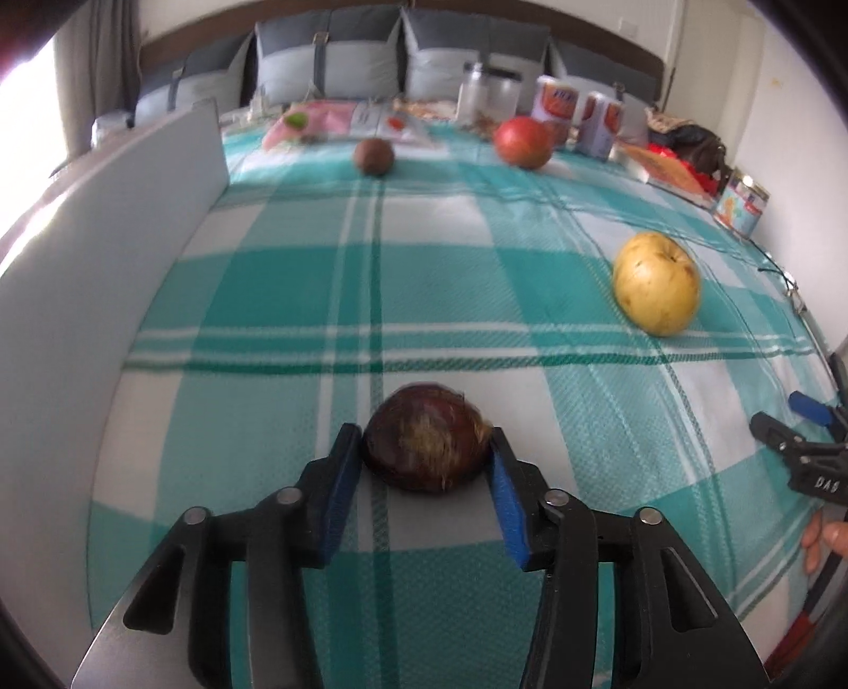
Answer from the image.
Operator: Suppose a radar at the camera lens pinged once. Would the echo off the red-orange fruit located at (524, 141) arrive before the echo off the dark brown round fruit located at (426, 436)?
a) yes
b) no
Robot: b) no
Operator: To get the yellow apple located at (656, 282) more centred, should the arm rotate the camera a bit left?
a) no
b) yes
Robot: a) no
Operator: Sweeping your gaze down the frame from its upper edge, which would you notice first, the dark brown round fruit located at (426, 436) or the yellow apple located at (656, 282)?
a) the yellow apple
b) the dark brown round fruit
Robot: a) the yellow apple
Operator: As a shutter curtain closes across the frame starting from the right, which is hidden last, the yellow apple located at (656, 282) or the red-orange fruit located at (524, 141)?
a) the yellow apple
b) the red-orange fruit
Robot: b) the red-orange fruit
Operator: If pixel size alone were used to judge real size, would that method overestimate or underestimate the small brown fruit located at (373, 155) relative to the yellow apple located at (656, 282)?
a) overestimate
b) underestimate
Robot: b) underestimate
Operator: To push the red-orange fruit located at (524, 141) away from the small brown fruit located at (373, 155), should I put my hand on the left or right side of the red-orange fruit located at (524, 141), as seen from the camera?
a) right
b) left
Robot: b) left
